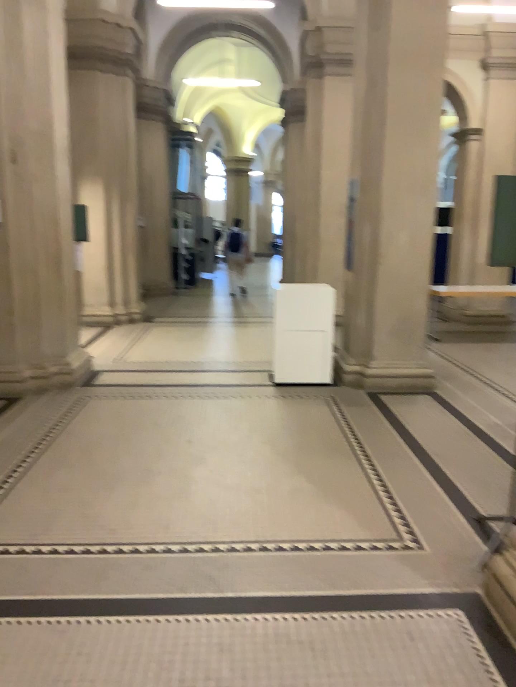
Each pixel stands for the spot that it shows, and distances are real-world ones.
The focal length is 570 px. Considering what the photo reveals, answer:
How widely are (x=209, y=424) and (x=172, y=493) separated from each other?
4.04 feet

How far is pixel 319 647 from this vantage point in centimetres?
217

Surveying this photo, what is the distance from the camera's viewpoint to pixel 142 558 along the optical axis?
8.89ft

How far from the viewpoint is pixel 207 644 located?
217 centimetres

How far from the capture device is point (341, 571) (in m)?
2.64

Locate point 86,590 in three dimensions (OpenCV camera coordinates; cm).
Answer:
(-74, 110, 247)

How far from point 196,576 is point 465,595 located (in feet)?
3.85

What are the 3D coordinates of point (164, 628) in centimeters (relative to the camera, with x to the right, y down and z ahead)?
(-37, 116, 226)

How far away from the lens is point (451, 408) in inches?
195

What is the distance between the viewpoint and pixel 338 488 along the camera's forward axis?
11.4ft

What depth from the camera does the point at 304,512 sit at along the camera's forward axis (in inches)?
125

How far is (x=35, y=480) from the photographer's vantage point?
3541 millimetres

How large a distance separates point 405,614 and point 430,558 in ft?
1.52

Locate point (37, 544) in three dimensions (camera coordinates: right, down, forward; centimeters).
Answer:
(-108, 103, 281)

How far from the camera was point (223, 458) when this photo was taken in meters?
3.89

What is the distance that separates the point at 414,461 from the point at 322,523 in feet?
3.59
